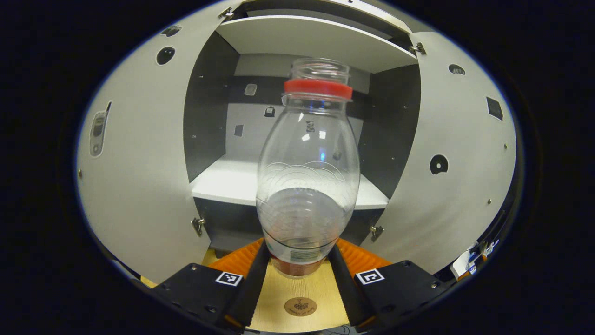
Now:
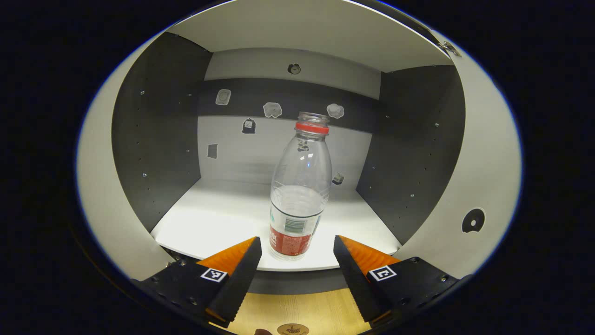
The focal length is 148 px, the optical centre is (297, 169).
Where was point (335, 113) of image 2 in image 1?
hidden
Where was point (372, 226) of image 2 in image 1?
[365, 188]
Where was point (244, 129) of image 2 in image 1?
[266, 114]
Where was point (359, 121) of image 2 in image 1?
[354, 111]
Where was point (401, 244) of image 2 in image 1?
[389, 198]
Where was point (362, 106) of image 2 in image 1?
[355, 99]
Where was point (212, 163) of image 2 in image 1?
[237, 140]
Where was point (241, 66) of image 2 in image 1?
[264, 67]
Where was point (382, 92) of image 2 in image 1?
[371, 88]
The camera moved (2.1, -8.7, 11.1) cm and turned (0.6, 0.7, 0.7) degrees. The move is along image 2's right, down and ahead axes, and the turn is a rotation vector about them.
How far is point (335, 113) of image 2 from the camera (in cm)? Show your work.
In image 1: hidden, so can't triangulate
Depth by eye ≈ 34.6 cm
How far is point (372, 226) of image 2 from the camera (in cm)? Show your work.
In image 1: (365, 188)
Lens distortion: too large to triangulate
Depth by eye ≈ 27.7 cm
